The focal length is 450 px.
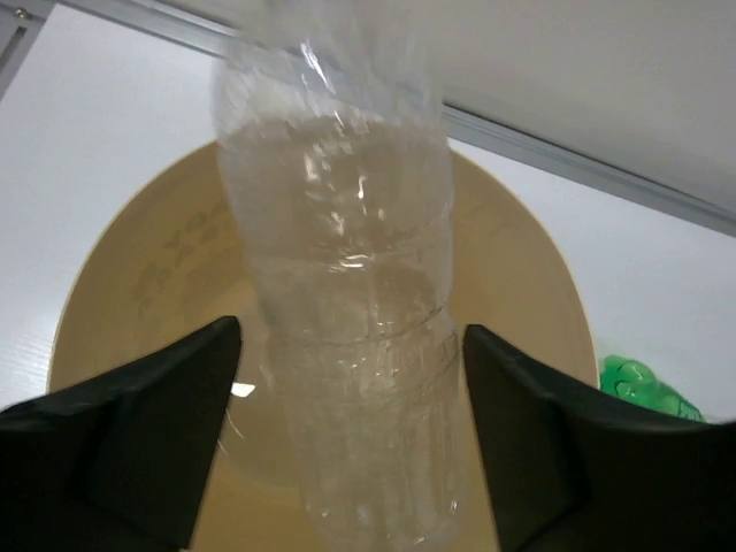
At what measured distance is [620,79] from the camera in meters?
0.45

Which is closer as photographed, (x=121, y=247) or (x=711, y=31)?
(x=121, y=247)

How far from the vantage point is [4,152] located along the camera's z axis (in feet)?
1.31

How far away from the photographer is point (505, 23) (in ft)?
1.38

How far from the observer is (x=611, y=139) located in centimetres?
53.3

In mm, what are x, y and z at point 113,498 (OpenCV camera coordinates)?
(-44, 37, 76)

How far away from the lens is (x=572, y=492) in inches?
2.69

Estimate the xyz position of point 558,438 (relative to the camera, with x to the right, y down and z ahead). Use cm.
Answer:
(3.1, 2.6, 7.4)

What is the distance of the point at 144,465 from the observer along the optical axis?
0.284 ft

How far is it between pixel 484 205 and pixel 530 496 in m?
0.18

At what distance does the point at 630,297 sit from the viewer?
52.7 cm

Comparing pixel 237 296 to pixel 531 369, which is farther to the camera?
pixel 237 296

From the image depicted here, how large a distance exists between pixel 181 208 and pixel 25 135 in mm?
305

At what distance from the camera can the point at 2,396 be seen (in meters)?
0.35

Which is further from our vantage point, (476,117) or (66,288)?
(476,117)

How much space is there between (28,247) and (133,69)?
0.664 feet

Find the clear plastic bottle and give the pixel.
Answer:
[345, 288]

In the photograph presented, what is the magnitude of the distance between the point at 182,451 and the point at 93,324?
4.26 inches
